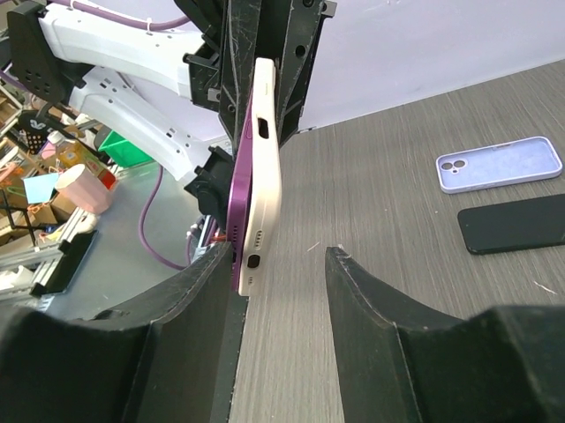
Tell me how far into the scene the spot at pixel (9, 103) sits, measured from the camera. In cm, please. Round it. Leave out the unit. 345
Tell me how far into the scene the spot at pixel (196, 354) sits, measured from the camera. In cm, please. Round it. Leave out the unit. 9
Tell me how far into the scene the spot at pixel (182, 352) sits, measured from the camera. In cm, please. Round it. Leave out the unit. 8
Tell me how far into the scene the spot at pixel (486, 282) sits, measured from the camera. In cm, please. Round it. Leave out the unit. 40
